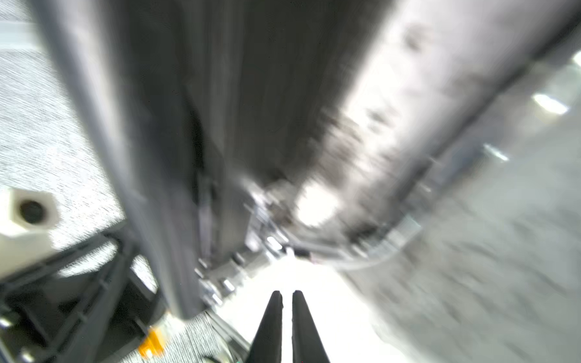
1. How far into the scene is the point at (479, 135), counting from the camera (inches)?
2 inches.
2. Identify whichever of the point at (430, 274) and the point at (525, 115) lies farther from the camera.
The point at (430, 274).
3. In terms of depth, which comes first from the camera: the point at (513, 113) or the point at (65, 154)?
The point at (513, 113).
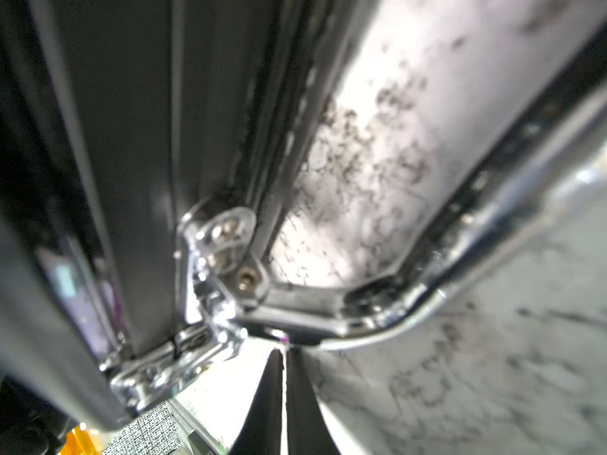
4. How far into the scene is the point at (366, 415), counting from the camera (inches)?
3 inches.
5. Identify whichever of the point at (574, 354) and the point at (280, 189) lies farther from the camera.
The point at (280, 189).
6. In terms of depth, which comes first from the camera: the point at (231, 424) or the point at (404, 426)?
The point at (404, 426).
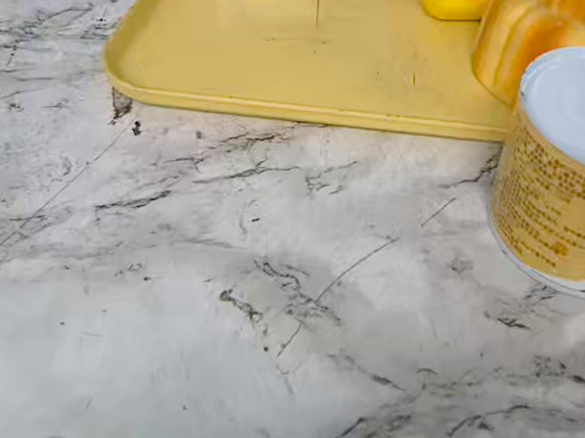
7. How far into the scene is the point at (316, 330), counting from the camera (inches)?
9 inches.
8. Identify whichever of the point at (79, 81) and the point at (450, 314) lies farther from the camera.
The point at (79, 81).
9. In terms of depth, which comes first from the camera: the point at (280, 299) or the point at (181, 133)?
The point at (280, 299).
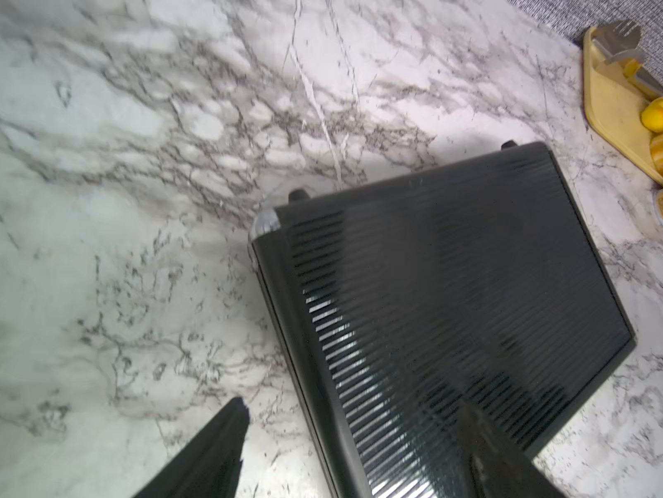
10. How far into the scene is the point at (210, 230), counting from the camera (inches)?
8 inches.
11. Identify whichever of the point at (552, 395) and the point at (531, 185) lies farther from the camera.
The point at (531, 185).
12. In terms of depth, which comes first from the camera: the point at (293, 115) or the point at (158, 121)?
The point at (158, 121).
